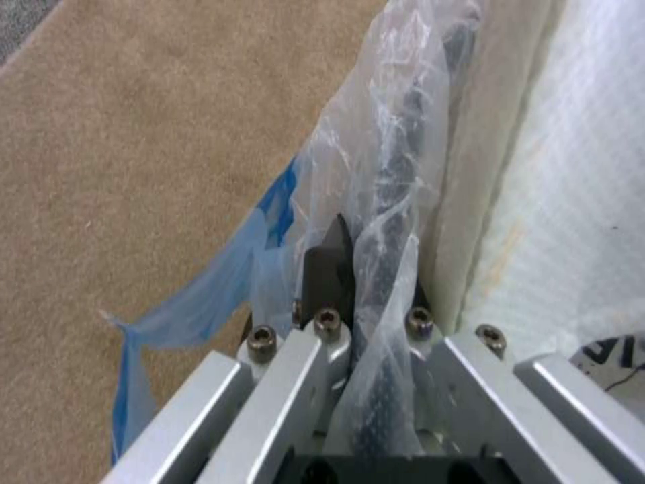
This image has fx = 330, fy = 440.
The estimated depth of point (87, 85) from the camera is 41.3 cm.
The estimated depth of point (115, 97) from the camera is 42.1 cm.
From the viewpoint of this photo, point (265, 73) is 51.8 cm away.
